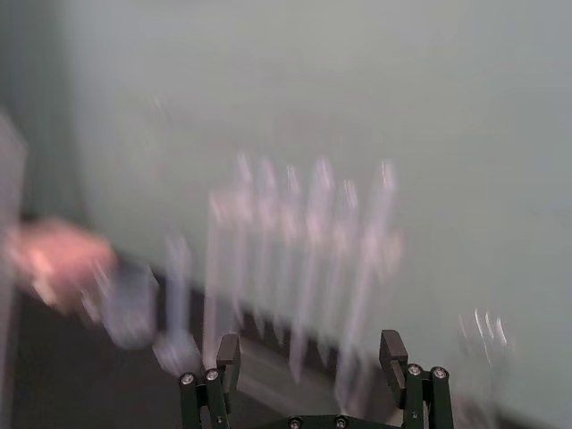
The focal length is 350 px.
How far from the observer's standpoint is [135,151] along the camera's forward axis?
85.7cm

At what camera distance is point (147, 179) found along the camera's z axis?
86.6 centimetres

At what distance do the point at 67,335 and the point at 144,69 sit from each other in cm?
60.0

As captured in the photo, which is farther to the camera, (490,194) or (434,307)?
(434,307)

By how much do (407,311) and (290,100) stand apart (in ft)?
1.456

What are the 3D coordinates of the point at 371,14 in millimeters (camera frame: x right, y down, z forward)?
(126, -316, 536)

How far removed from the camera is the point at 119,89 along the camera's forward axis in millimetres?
822

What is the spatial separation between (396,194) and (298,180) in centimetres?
18.3

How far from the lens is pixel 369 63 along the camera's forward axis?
21.95 inches

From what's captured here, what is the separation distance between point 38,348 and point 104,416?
12.5 cm

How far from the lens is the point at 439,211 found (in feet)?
1.886

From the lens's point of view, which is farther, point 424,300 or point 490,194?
point 424,300

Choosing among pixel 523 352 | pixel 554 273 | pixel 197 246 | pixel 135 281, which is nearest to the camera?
pixel 135 281

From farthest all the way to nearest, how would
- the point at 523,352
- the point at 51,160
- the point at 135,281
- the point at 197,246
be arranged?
the point at 51,160, the point at 197,246, the point at 523,352, the point at 135,281

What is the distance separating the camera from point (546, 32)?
17.75 inches

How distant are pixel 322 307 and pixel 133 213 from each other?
0.570 metres

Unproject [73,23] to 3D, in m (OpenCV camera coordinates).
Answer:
(-0.512, -0.467, 0.828)

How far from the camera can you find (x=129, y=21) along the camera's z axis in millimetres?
752

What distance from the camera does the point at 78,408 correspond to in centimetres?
31.6

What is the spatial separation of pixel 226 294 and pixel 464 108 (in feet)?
1.423

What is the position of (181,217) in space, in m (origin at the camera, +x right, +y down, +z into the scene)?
(-0.260, -0.006, 0.850)

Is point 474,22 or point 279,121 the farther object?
point 279,121

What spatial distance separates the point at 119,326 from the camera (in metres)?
0.382
